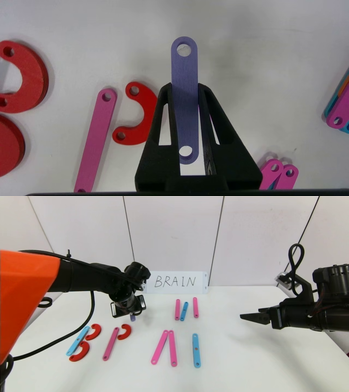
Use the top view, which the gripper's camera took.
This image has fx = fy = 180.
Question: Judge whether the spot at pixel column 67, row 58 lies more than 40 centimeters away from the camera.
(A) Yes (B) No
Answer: B

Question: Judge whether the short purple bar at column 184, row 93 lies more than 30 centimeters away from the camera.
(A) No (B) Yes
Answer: A

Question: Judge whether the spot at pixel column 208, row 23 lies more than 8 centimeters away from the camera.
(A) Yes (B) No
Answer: A

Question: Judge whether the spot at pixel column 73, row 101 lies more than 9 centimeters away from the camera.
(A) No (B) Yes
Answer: B

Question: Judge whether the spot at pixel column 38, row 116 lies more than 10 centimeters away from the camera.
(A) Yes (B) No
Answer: A

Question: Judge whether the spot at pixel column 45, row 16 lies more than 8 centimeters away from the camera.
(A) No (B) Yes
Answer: B

